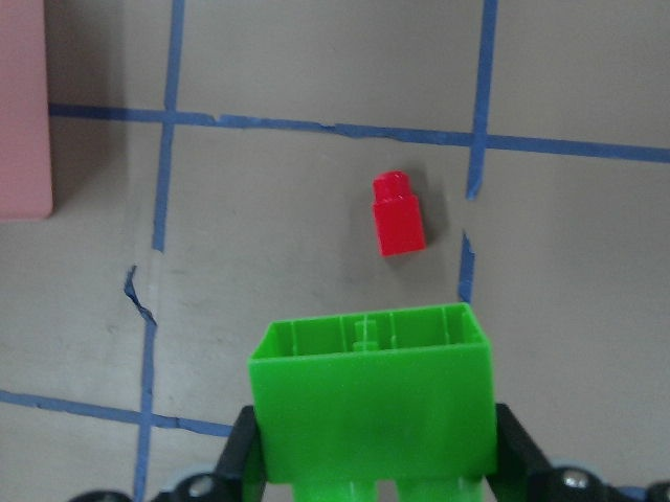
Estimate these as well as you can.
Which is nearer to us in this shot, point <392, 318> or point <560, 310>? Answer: point <392, 318>
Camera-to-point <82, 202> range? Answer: around 391mm
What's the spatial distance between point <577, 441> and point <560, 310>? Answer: around 95mm
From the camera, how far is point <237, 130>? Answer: around 373mm
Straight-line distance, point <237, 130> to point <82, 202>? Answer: around 140mm
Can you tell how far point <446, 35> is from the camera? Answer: around 351mm
